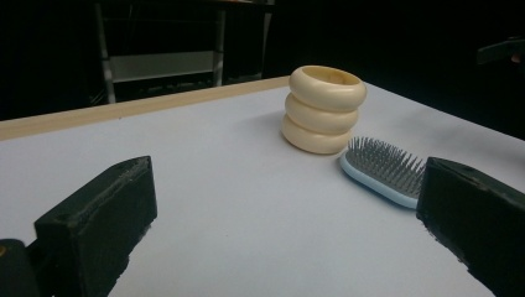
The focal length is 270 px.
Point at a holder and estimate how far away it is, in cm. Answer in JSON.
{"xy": [322, 108], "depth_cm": 33.2}
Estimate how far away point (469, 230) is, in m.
0.069
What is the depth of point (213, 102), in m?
0.470
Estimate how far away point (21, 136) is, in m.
0.322
